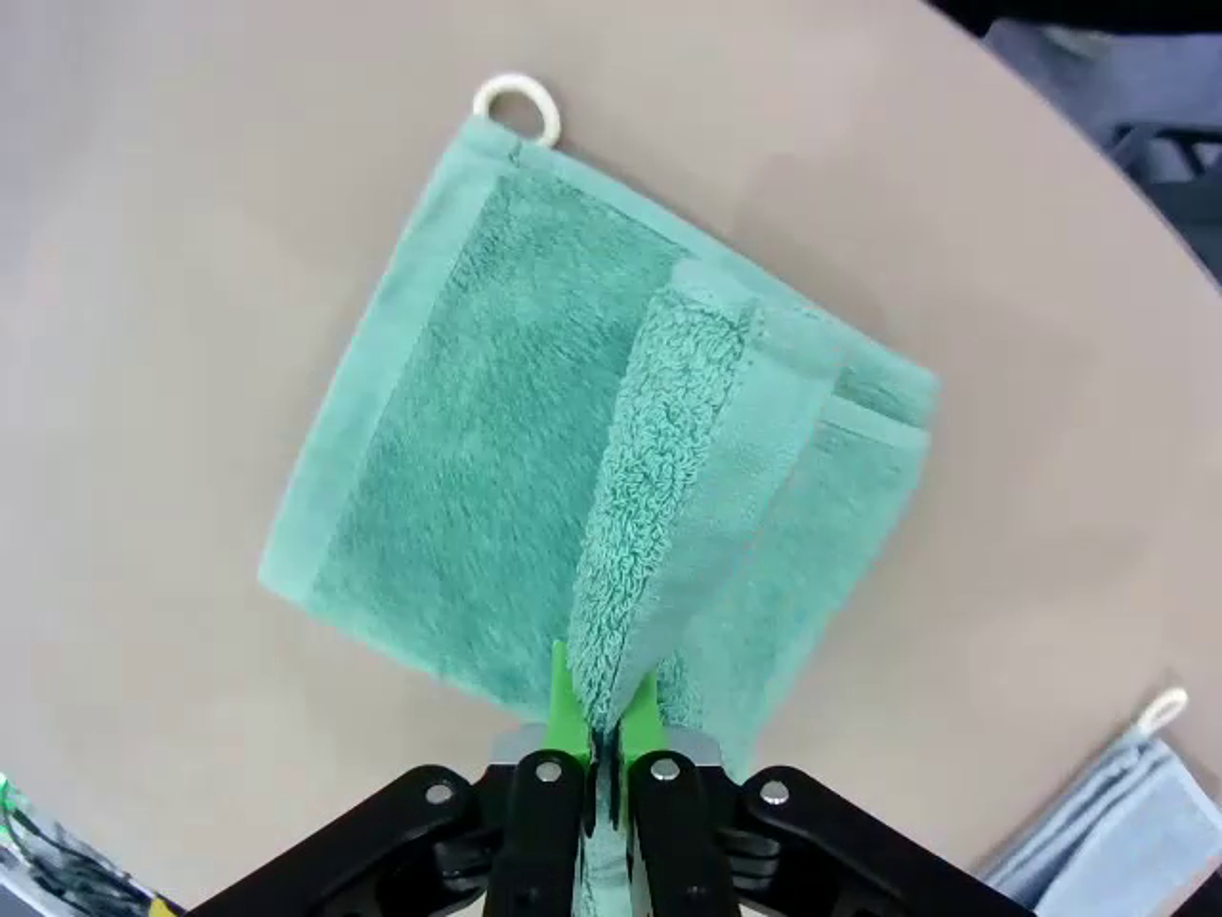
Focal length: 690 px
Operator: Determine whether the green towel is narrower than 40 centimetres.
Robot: Yep.
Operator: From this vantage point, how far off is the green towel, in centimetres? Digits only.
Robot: 20.8
